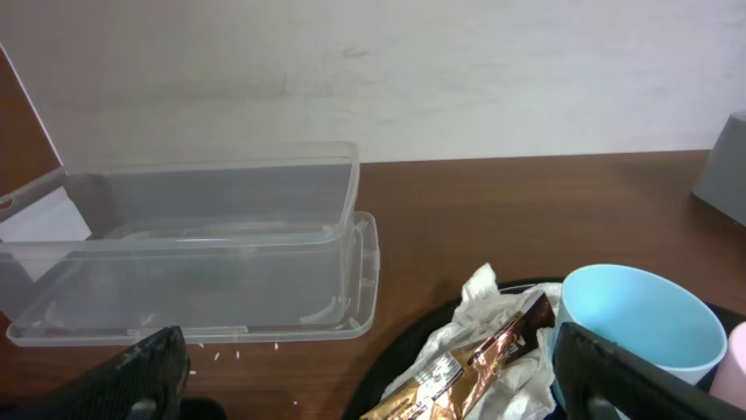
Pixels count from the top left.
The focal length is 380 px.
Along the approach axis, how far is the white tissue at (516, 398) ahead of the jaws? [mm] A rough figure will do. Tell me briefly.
Approx. 92 mm.
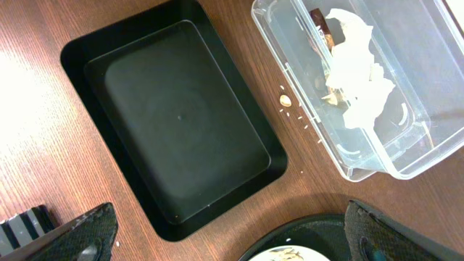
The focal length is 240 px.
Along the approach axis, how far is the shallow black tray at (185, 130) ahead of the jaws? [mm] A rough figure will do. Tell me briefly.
Approx. 225 mm.
